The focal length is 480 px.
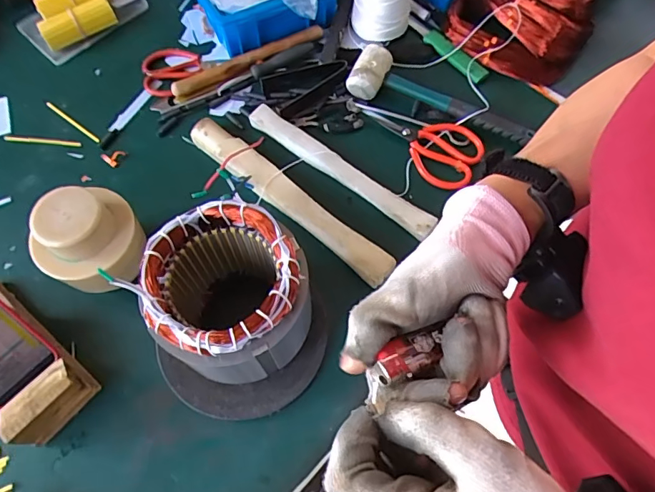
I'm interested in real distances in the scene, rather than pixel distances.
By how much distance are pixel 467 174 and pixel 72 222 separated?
1.583 feet

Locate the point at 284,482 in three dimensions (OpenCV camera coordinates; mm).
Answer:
(-46, 252, 508)

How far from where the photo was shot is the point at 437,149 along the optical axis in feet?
2.178

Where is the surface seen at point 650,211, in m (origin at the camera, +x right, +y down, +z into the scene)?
(0.131, -0.014, 0.194)

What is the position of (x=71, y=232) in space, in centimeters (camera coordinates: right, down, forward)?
(-25.8, -1.4, 48.1)

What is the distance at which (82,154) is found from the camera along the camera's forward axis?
0.650 metres

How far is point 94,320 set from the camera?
55.8cm

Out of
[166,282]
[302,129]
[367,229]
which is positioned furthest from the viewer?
[302,129]

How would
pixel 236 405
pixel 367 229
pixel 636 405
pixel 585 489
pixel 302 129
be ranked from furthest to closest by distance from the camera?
pixel 302 129 > pixel 367 229 > pixel 236 405 > pixel 585 489 > pixel 636 405

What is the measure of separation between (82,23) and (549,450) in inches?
31.29

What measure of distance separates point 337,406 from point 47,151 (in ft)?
1.668

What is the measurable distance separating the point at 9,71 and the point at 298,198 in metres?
0.464

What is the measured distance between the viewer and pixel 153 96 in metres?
0.682

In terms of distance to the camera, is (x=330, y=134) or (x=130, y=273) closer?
(x=130, y=273)

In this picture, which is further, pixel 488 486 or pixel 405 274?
pixel 405 274

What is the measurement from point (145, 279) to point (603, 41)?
863 mm

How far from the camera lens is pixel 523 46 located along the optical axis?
693 millimetres

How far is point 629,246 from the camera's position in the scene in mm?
201

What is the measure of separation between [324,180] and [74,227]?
300mm

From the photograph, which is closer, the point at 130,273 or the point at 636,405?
the point at 636,405

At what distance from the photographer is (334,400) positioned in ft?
1.779

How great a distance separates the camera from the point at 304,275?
0.442 m

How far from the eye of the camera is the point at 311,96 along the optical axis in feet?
2.251
